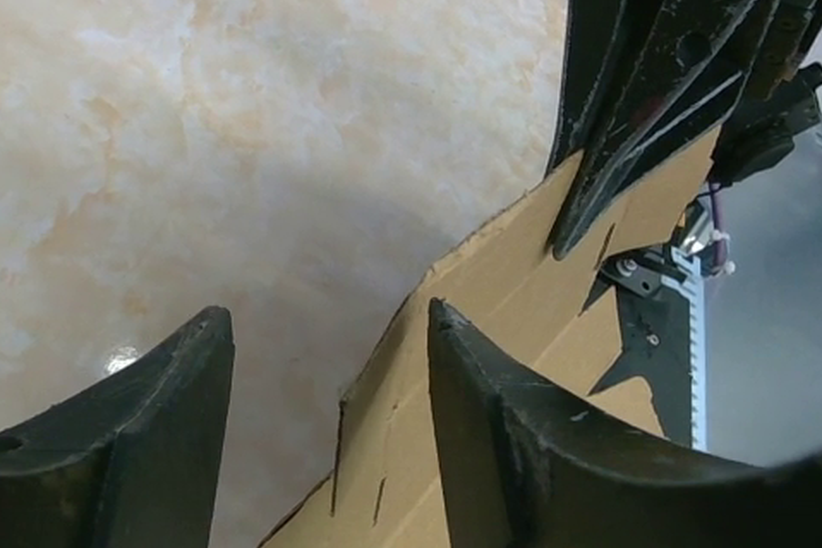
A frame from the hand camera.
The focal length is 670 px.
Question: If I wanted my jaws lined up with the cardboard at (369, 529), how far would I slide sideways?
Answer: right 15 mm

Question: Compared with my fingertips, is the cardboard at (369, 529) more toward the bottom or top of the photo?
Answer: bottom

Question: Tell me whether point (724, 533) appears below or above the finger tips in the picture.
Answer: below

